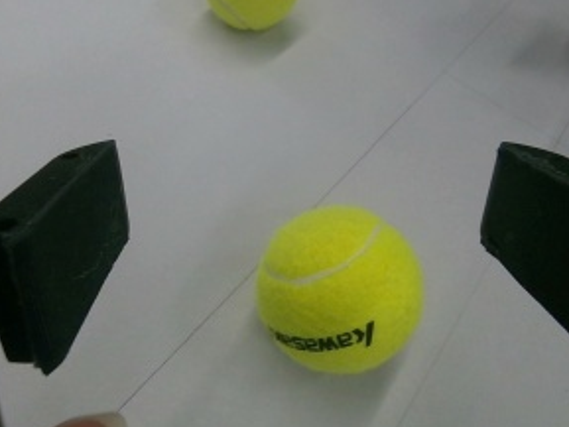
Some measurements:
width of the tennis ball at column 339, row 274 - 6.2 cm
